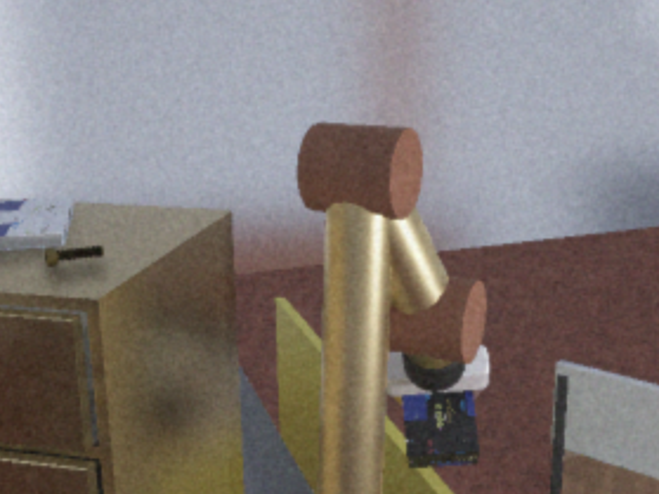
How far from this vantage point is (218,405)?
0.834 metres

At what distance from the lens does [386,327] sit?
798mm

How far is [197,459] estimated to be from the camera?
0.788 meters

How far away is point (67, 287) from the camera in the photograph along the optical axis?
0.620 meters

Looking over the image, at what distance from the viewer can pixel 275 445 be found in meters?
1.563

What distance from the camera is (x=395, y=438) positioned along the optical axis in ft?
4.233
